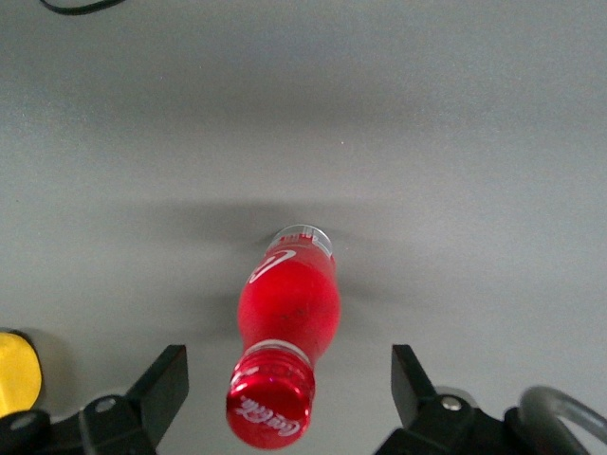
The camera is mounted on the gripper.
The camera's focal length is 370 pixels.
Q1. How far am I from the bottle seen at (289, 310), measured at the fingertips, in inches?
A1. 0.8 in from the fingertips.

